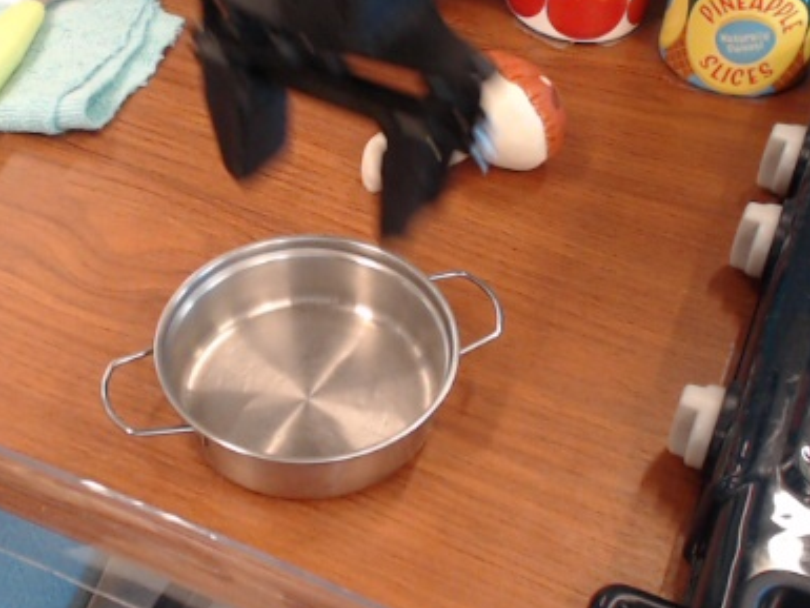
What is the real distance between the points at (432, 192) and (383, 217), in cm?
2.3
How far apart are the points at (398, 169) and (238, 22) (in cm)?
6.7
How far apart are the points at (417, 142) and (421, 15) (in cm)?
3.9
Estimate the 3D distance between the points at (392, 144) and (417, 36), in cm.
3.1
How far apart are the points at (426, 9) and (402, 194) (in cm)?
5.4
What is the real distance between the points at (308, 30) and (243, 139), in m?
0.05
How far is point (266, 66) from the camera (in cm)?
38.7
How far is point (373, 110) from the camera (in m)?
0.37
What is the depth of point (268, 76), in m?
0.39
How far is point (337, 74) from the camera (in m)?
0.38
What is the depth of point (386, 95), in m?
0.37
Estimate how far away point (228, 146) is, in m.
0.41
